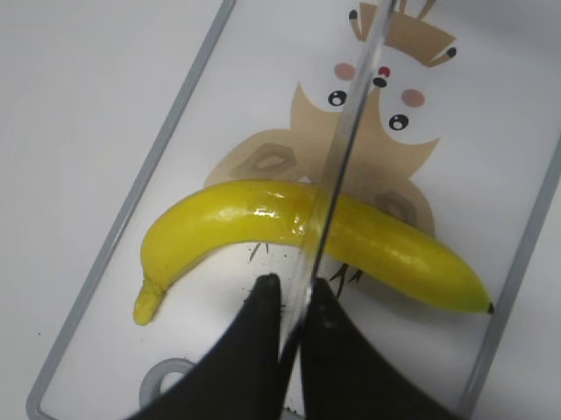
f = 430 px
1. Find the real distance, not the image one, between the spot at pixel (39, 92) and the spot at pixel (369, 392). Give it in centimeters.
roughly 27.4 centimeters
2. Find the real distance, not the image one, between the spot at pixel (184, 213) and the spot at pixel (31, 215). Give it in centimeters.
roughly 10.5 centimeters
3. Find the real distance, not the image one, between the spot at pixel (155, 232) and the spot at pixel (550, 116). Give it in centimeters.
roughly 22.8 centimeters
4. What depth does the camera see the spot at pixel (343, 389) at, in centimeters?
roughly 7.0 centimeters
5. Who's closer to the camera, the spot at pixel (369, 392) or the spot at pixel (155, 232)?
the spot at pixel (369, 392)
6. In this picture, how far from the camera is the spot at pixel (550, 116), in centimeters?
roughly 24.8 centimeters
